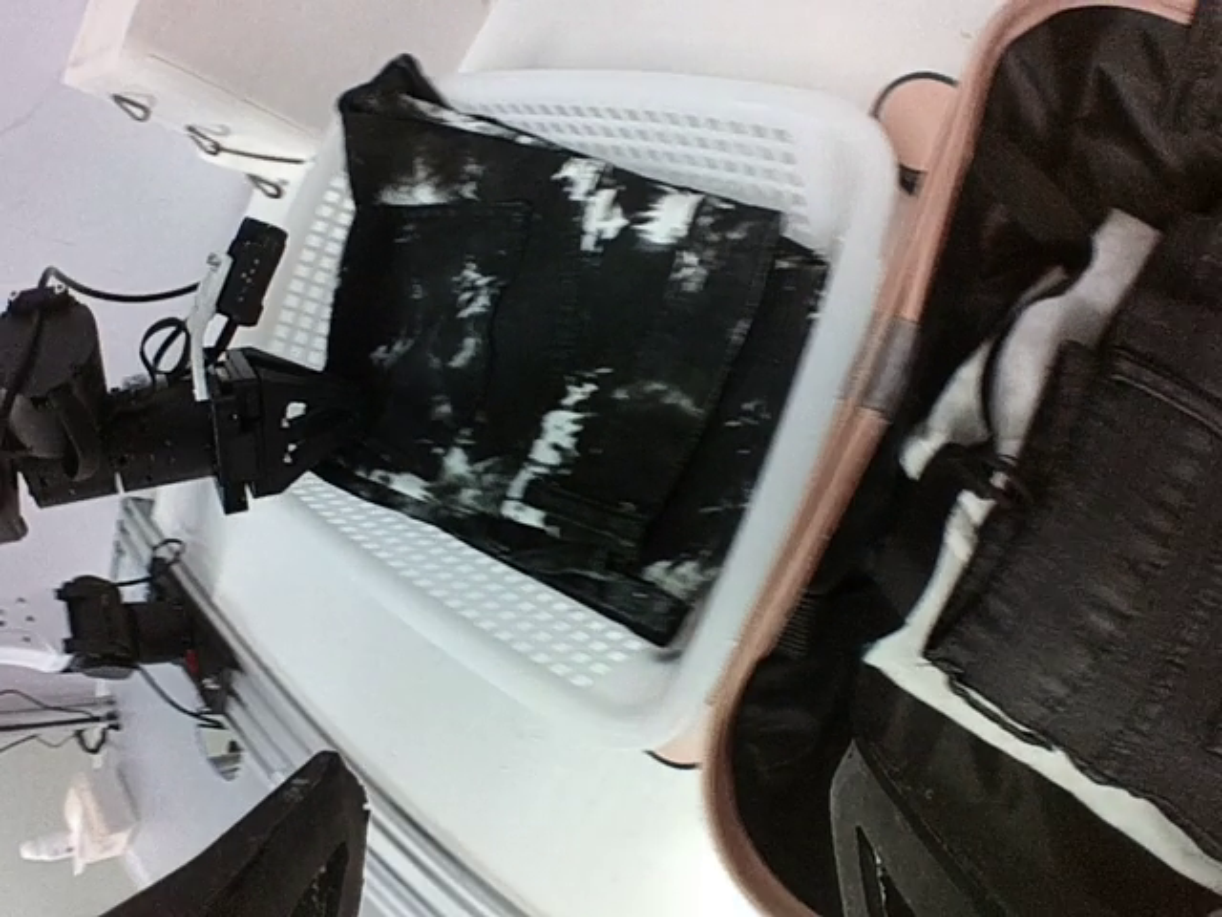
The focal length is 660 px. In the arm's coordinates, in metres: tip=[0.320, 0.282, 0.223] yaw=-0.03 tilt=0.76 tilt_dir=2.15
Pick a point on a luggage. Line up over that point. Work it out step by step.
Luggage: at (1016, 759)
Going straight down, the gripper lands at: (797, 657)
Error right in the image ≈ 0.090 m
Error up in the image ≈ -0.061 m
Image right, in the arm's axes = (cos(yaw), sin(yaw)) = (cos(-0.03), sin(-0.03)) = (1.000, -0.030)
Image up, in the arm's axes = (-sin(yaw), cos(yaw)) = (0.030, 1.000)
Move = error right × image right + error up × image up = 0.090 × (1.000, -0.030) + (-0.061) × (0.030, 1.000) = (0.088, -0.064) m
New position = tip + move = (0.320, 0.282) + (0.088, -0.064) = (0.408, 0.218) m
Distance to move = √(0.088² + (-0.064)²) = 0.109 m
Lined up before the move (within 0.02 m)? 0.109 ≥ 0.02, so no
